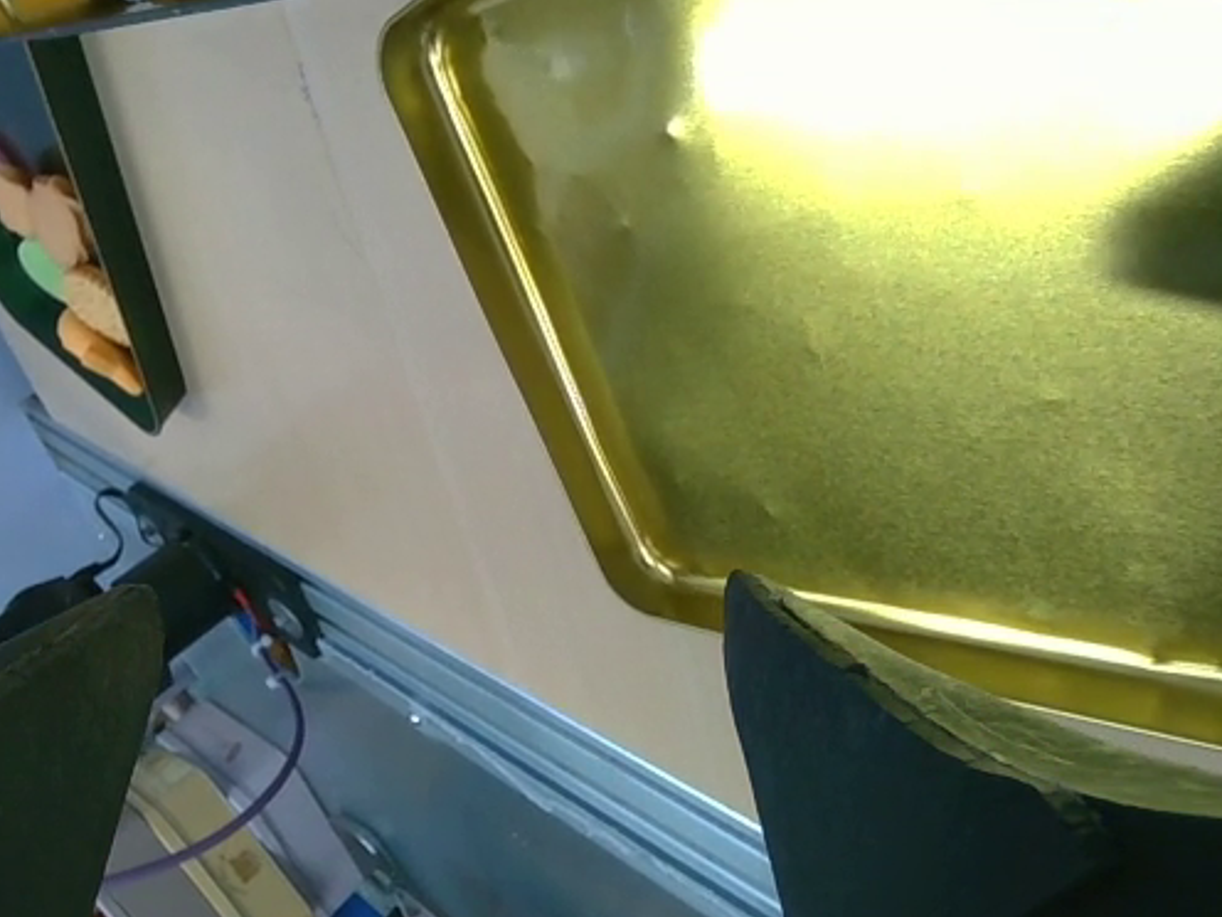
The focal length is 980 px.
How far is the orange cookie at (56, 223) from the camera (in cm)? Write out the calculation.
Actual span: about 4.0 cm
Endpoints: (46, 176), (67, 267)
Span in pixels = sqrt((67 - 46)^2 + (267 - 176)^2) = 93 px
Distance from the camera = focal length * actual span / span in pixels = 980 * 4.0 / 93 = 42.2 cm
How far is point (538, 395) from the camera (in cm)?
27.0
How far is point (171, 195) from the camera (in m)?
0.38
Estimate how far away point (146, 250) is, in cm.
43.0
